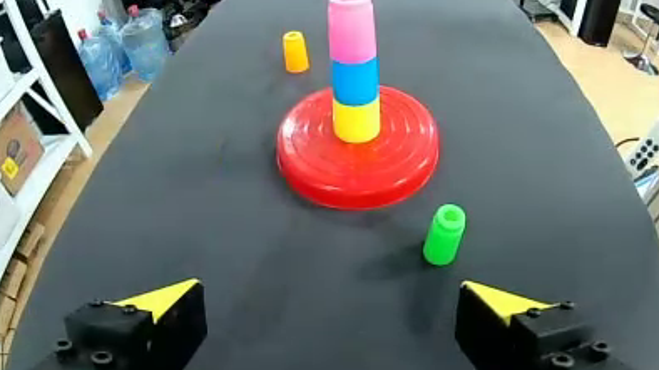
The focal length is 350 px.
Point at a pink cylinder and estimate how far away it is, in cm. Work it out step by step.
Pixel: (352, 20)
Edge pixels: (328, 26), (373, 26)
Size in pixels = 373 - 328 = 45 px
Real size ≈ 3.7 cm
Depth = focal length · real size / size in pixels = 350 · 3.7 / 45 = 28.8 cm
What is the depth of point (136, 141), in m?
0.42
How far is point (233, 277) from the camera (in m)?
0.28
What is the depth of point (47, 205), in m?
1.26
